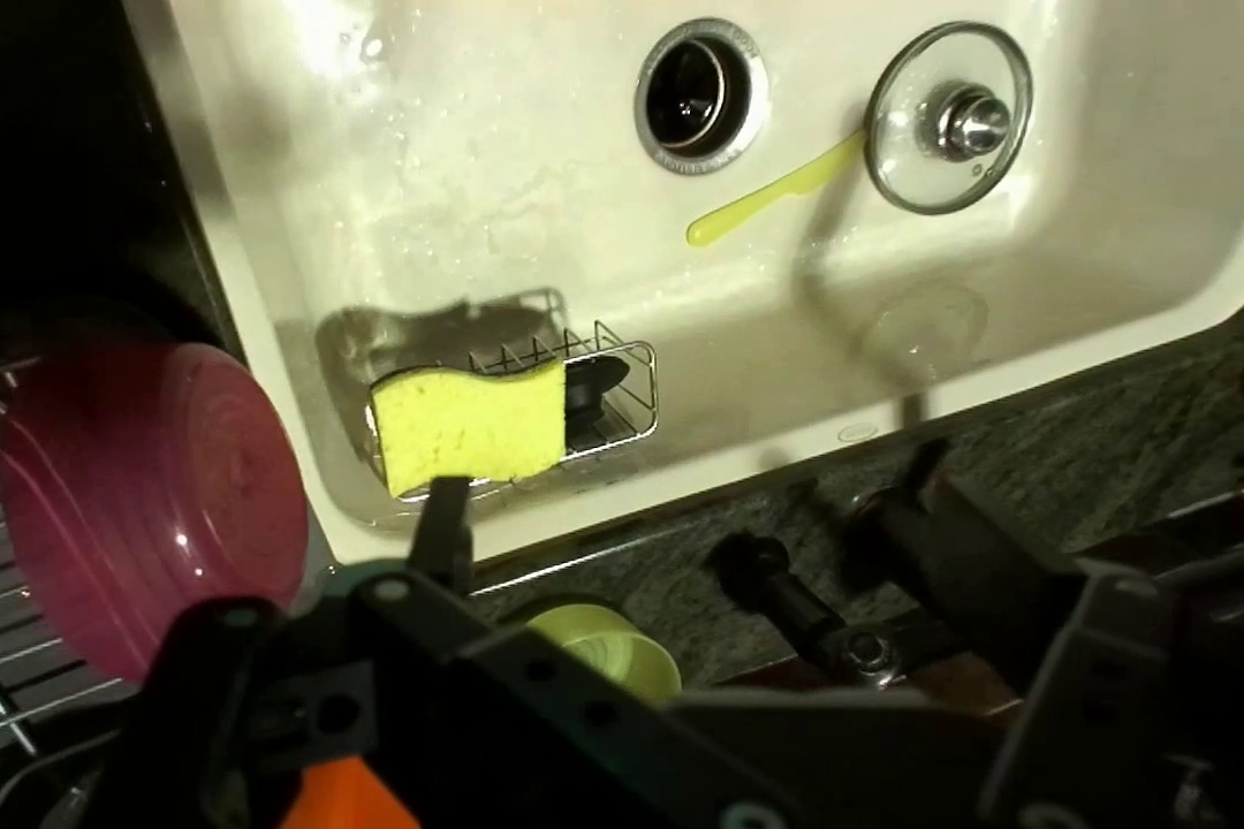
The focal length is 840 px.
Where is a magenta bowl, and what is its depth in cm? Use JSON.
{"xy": [150, 494], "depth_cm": 24.6}
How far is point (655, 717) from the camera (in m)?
0.084
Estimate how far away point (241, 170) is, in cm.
51.4
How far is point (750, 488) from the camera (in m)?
0.539
